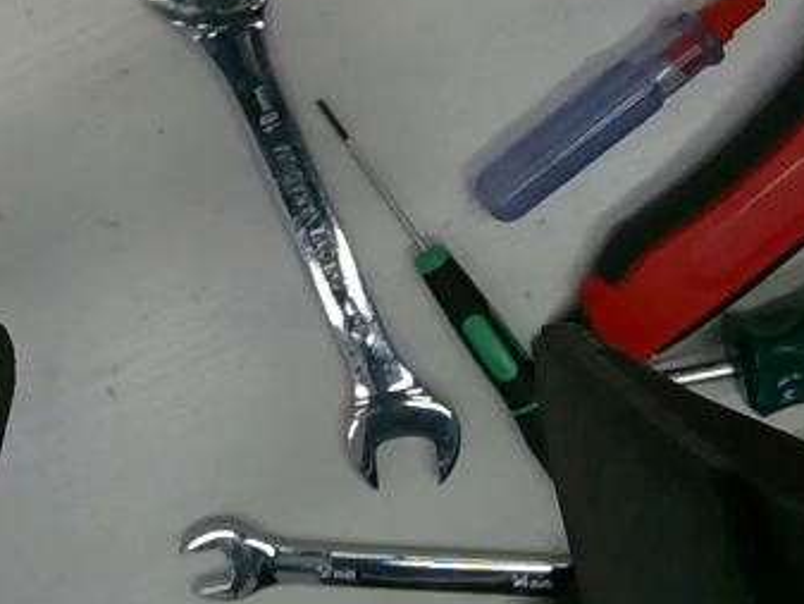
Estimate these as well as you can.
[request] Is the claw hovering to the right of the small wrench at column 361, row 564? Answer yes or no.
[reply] no
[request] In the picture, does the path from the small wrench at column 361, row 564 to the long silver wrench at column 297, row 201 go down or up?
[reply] up
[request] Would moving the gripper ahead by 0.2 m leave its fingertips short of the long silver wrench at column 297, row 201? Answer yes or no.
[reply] no
